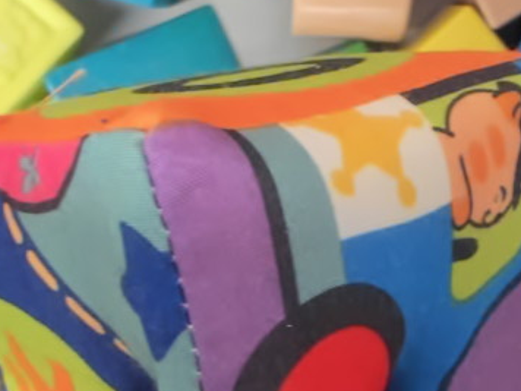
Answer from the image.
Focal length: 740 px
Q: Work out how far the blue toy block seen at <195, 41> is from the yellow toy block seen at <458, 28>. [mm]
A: 109 mm or so.
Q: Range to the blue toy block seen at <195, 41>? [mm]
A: Roughly 314 mm from the viewpoint.
